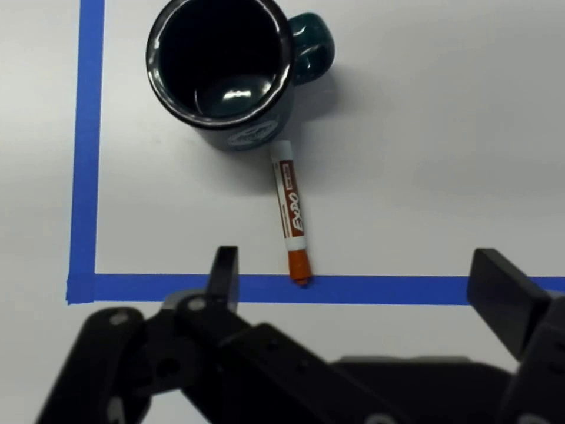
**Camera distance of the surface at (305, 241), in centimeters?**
~36.5 cm

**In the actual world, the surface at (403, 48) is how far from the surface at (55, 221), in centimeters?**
~34.6 cm

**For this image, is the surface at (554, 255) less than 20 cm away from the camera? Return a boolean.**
false

